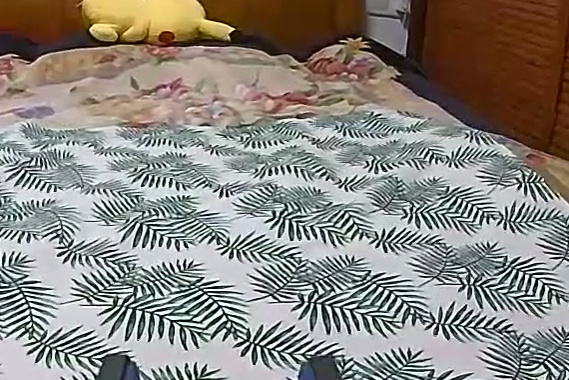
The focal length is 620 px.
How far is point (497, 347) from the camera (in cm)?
59.0
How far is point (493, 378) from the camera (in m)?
0.540
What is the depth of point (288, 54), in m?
1.928
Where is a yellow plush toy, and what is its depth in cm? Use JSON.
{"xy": [138, 9], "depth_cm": 178.7}
